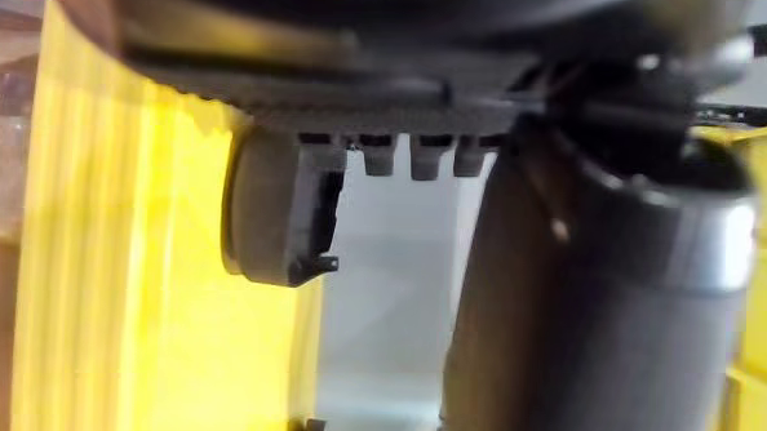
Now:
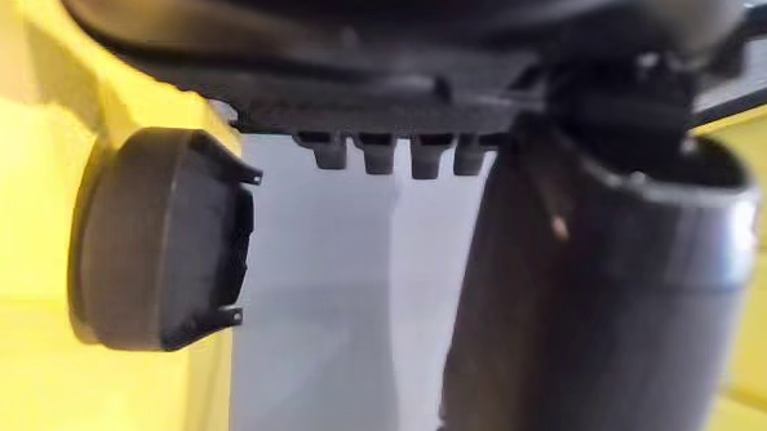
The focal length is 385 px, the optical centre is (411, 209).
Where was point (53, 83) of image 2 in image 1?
hidden
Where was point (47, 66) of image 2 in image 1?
hidden
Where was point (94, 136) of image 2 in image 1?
[238, 115]
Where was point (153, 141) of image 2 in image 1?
hidden
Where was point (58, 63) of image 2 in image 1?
hidden
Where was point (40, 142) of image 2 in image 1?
[210, 124]
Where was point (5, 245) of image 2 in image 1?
[192, 202]
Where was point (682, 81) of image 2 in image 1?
on the gripper
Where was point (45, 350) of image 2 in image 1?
[209, 275]
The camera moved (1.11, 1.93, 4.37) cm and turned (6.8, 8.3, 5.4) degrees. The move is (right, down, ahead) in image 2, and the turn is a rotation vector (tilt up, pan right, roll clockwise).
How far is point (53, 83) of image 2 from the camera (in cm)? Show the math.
In image 1: hidden, so can't triangulate
Estimated depth ≈ 18.2 cm
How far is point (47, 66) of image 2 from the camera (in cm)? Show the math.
In image 1: hidden, so can't triangulate
Estimated depth ≈ 17.7 cm
